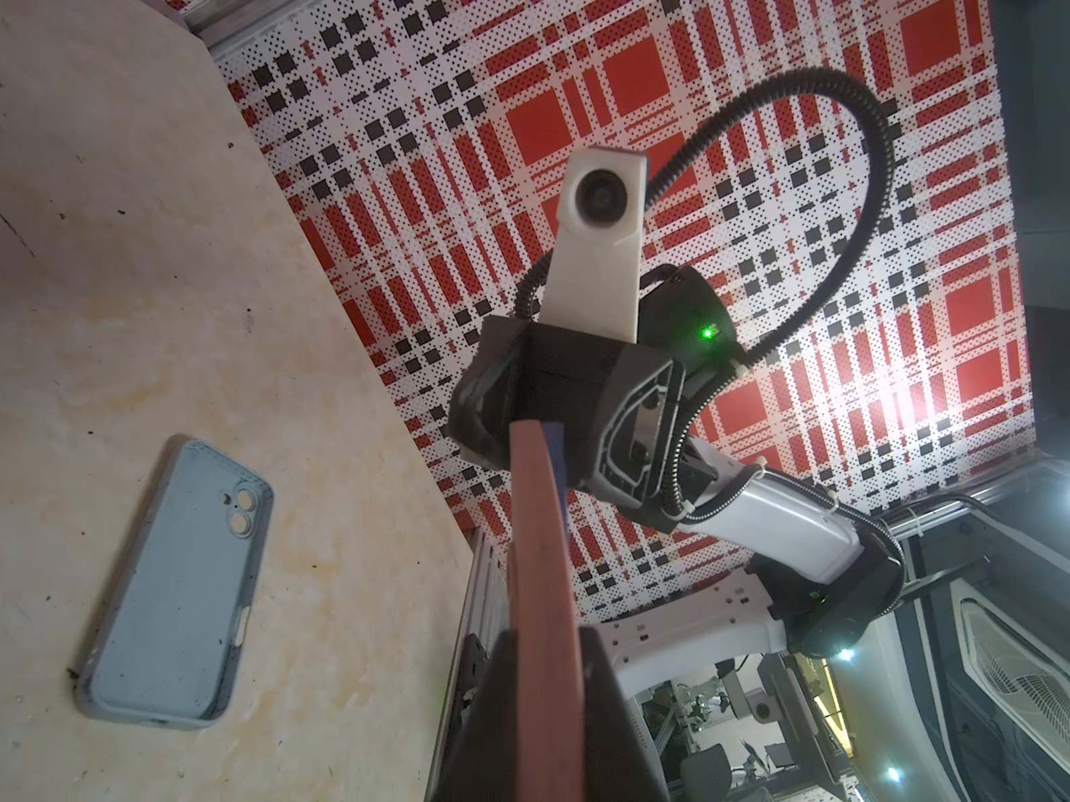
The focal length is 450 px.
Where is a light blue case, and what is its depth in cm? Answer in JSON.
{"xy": [159, 670], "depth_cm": 23.3}
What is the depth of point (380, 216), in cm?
63.0
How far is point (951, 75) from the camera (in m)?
0.603
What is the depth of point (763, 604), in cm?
43.6
